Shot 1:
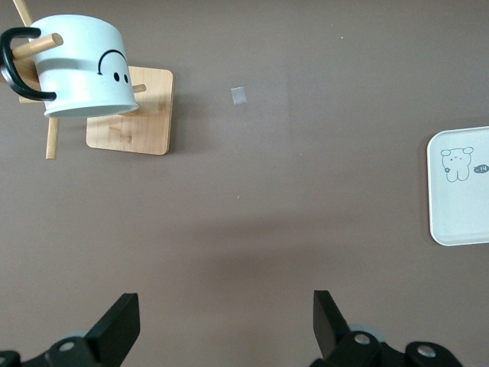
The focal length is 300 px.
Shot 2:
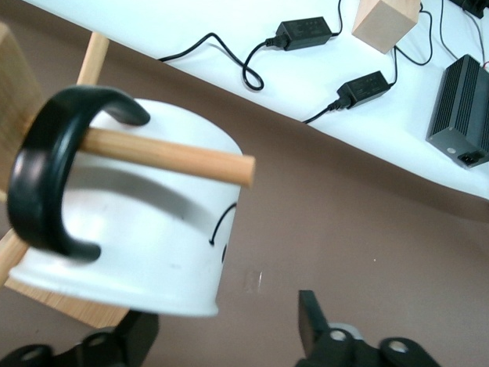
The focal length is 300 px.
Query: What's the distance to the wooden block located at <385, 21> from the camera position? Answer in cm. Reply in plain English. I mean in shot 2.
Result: 64.3 cm or so.
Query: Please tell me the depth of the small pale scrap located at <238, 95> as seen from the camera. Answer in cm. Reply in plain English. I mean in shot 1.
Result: That's 55.8 cm.
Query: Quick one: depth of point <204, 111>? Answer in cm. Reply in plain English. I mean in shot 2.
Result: Maybe 48.0 cm.
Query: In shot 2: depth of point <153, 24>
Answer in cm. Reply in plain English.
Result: Close to 52.3 cm.
